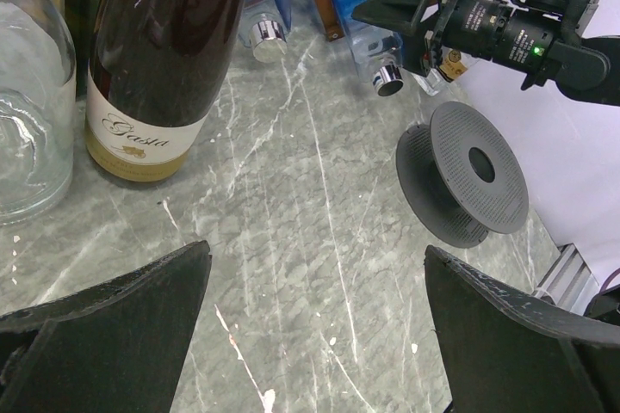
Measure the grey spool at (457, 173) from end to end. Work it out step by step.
Actual size ≈ 15.7 cm
Edges: (431, 119), (487, 232)
Apparent size = √((487 − 431)² + (232 − 119)²) = 126 px
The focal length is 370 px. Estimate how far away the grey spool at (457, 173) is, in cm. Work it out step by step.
Depth = focal length × actual size ÷ apparent size = 370 × 15.7 ÷ 126 = 46.1 cm
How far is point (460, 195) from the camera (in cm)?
44.6
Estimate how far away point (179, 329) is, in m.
0.120
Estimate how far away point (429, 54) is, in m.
0.420
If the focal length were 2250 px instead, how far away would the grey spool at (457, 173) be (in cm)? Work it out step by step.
Depth = focal length × actual size ÷ apparent size = 2250 × 15.7 ÷ 126 = 280.4 cm
